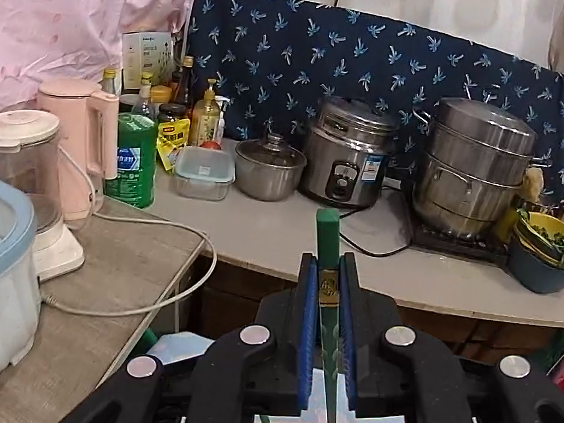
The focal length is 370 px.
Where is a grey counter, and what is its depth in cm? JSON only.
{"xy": [297, 239], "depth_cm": 79.9}
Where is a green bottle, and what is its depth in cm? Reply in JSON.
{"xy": [133, 161], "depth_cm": 67.7}
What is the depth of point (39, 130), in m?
0.406
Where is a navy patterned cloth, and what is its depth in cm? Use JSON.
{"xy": [387, 65], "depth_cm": 111.2}
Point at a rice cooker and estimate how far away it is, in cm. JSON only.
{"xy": [348, 161], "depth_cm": 93.3}
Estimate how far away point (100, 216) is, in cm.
61.6
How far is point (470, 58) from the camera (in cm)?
107.8
